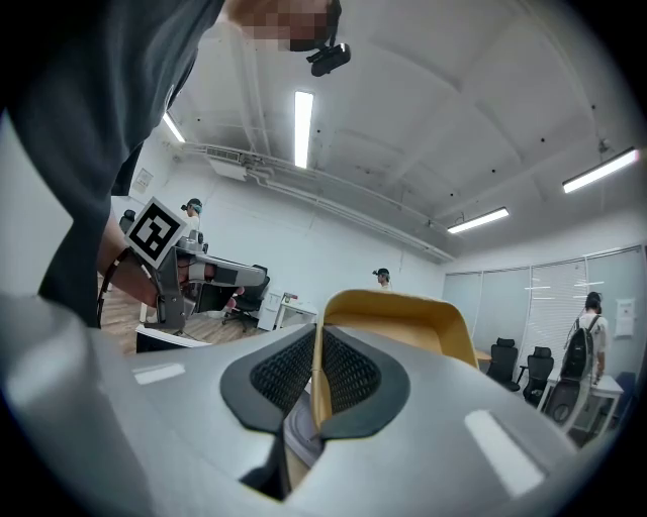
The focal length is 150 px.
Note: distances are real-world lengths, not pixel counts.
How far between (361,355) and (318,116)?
3339mm

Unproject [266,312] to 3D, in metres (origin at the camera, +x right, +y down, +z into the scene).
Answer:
(-1.162, 1.192, 2.896)

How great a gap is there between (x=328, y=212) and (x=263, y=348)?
3.784 metres

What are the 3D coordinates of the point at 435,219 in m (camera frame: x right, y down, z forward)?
(3.091, -0.959, 3.621)

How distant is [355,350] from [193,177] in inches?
215.83

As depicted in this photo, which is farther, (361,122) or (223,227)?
(223,227)

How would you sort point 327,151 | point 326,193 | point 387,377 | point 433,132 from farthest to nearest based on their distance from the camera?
1. point 326,193
2. point 327,151
3. point 433,132
4. point 387,377

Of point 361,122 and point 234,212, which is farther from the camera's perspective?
point 234,212

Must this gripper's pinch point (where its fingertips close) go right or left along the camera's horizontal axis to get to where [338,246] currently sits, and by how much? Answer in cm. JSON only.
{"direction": "right", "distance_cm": 35.7}

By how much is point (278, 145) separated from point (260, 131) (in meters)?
0.511

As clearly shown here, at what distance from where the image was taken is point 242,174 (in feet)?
10.028

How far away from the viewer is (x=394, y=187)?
133.65 inches

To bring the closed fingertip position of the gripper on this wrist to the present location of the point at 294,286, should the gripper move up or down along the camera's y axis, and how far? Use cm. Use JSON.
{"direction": "down", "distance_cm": 65.8}

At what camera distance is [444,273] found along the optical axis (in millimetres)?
3809

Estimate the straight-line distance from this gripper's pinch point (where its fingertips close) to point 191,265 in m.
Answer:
0.179

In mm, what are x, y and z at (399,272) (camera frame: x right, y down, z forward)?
(1989, 467, 3717)

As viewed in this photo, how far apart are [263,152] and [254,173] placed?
634 mm

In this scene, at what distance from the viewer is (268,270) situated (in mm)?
3281

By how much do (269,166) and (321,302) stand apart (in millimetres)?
3245

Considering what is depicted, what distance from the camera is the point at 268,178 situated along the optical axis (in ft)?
9.842

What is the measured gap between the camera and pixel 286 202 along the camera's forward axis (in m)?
3.593

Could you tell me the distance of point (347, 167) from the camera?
3.315 m

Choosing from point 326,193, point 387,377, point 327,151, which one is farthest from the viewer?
point 326,193

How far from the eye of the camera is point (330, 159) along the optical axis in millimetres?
3222

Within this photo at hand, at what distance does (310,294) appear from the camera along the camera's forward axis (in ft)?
10.900

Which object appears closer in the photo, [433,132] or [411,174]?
[433,132]

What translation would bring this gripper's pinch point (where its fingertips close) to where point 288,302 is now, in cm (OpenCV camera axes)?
(-57.9, 76.1, 236.4)
